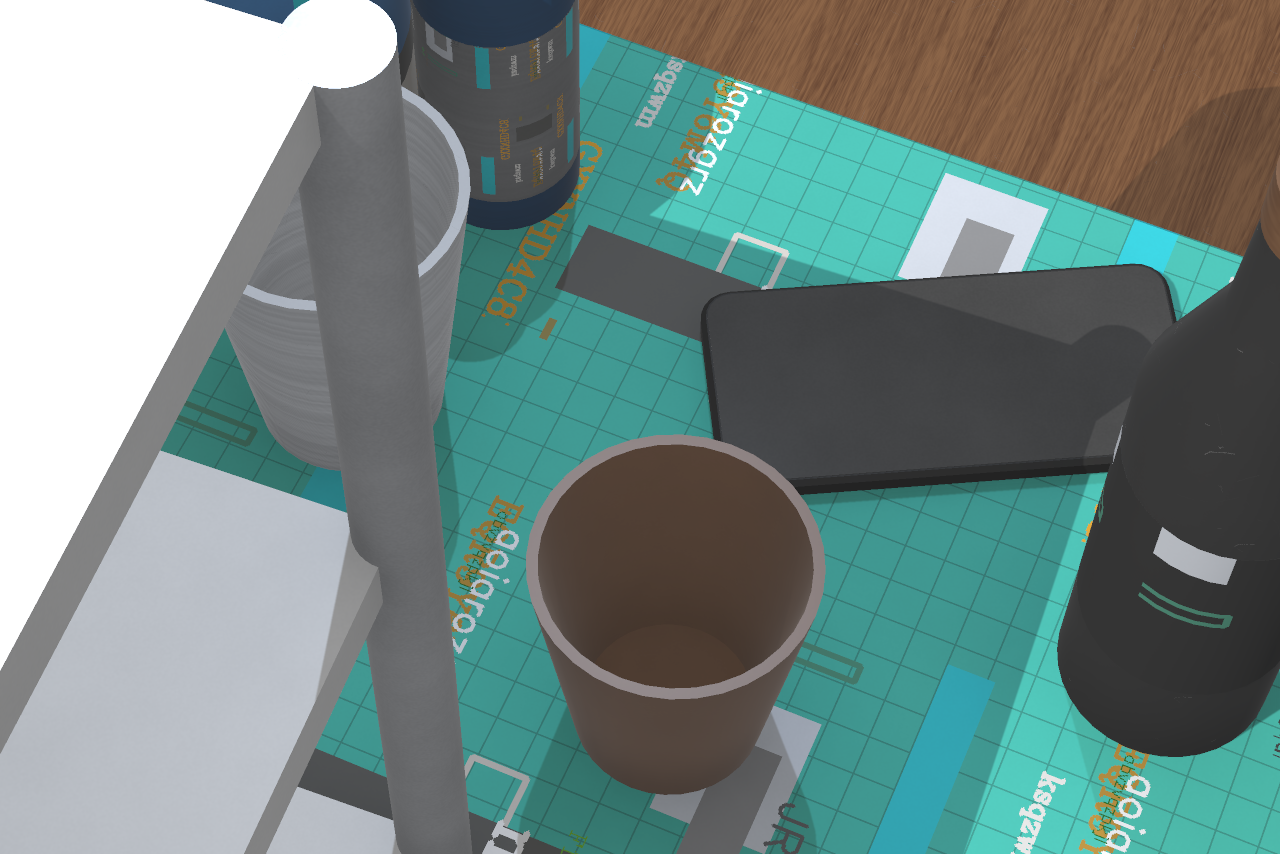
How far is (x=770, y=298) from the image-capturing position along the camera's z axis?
2.847ft

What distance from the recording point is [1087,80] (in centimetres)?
209.5

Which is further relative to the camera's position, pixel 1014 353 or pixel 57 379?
pixel 1014 353

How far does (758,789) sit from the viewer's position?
2.609 ft

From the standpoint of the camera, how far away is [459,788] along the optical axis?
2.403ft

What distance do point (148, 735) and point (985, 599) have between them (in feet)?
0.992

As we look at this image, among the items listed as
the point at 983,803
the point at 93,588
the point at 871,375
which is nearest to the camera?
the point at 93,588

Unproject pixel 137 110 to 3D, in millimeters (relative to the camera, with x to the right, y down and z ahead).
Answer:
(-82, -52, 473)

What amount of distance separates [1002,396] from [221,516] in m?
0.300

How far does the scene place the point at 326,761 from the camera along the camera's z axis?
0.798 metres

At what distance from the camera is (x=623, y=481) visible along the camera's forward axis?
761 millimetres

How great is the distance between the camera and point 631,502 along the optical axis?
76.9 cm

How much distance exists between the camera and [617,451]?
752 mm

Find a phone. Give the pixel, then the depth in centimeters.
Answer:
[932,374], 85.5 centimeters

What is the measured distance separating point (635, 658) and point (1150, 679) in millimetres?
143

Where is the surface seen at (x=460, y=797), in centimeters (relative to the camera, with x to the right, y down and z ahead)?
(-4.6, 9.4, 73.8)

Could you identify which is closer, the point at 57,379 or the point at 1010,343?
the point at 57,379

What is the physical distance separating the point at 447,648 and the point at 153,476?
81 mm
